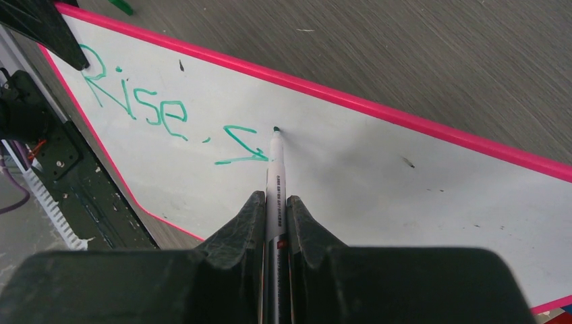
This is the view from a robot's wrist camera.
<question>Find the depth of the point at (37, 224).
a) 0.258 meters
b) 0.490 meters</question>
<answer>b</answer>
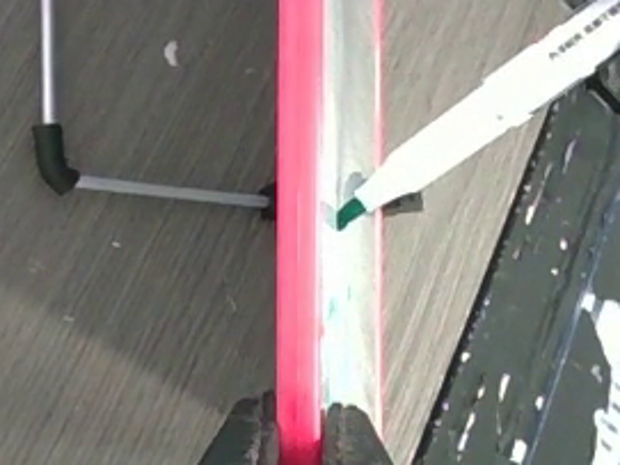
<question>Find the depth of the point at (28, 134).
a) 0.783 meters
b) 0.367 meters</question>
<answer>b</answer>
